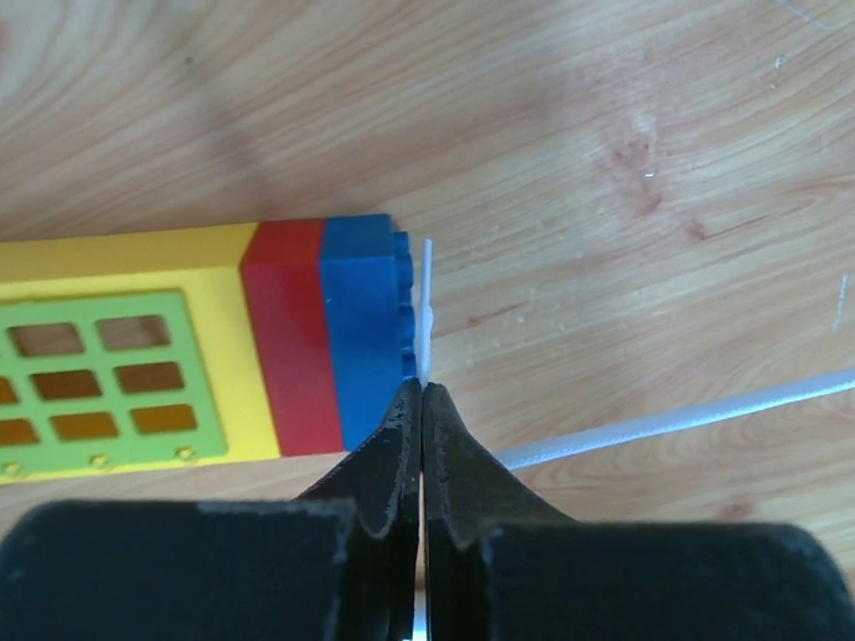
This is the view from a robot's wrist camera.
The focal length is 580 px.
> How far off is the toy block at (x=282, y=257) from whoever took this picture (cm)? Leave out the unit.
14.8
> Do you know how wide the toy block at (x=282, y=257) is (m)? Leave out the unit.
0.019
